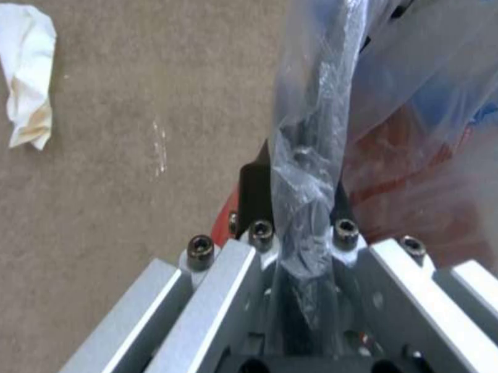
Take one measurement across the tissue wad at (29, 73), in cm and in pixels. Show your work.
Physical size ~ 21.4 cm
Opposite edges: (18, 4), (42, 149)
Apparent size = sqrt((42 - 18)**2 + (149 - 4)**2) = 147 px
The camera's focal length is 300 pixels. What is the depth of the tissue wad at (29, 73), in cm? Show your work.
Depth = focal length * physical size / apparent size = 300 * 21.4 / 147 = 43.7 cm
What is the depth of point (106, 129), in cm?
48.9
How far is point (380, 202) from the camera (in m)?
0.21
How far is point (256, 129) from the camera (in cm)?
57.6
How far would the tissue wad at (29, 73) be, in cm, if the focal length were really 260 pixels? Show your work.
Depth = focal length * physical size / apparent size = 260 * 21.4 / 147 = 37.9 cm
